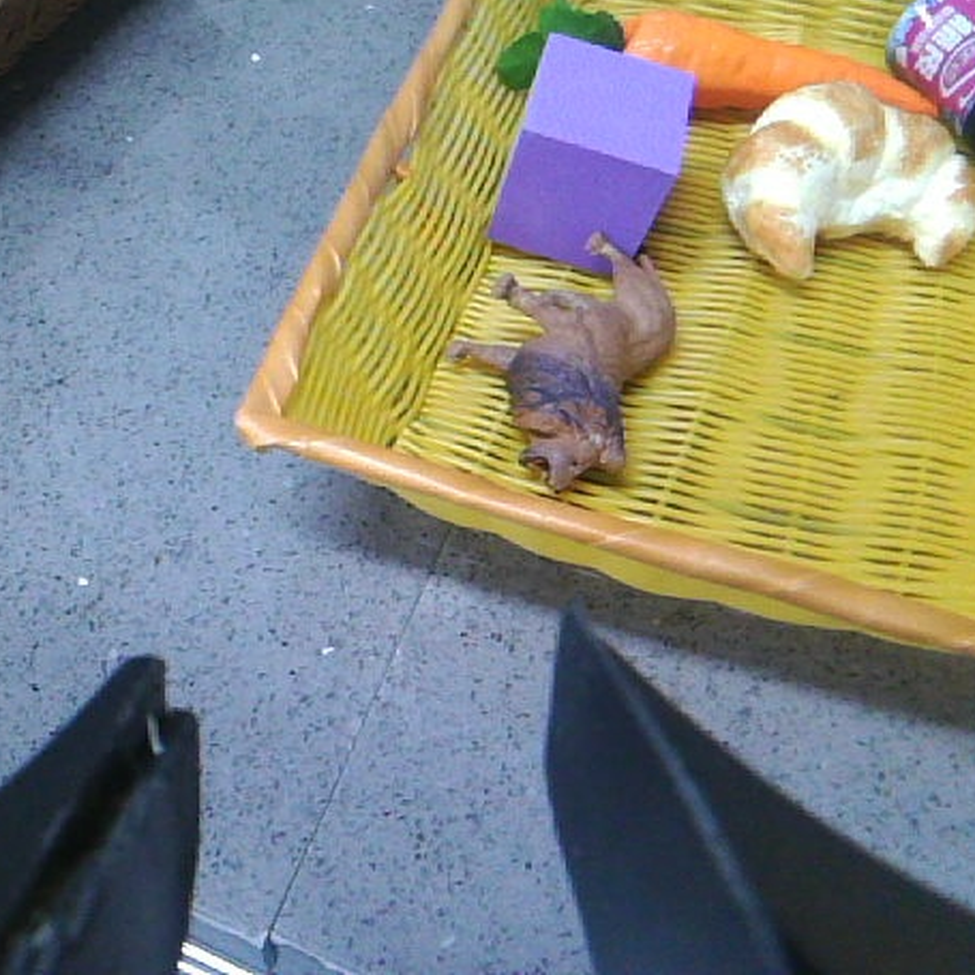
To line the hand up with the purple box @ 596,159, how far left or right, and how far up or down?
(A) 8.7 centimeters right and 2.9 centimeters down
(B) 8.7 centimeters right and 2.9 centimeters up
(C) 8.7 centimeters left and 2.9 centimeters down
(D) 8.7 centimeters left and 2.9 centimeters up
(B) 8.7 centimeters right and 2.9 centimeters up
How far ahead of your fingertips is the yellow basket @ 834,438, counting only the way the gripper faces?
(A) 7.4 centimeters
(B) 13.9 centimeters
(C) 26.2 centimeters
(C) 26.2 centimeters
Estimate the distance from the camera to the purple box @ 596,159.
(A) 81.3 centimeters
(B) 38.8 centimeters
(B) 38.8 centimeters
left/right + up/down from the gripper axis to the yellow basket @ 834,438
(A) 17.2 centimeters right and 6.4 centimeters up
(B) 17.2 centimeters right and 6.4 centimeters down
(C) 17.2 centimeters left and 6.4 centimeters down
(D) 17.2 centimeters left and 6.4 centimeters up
(B) 17.2 centimeters right and 6.4 centimeters down
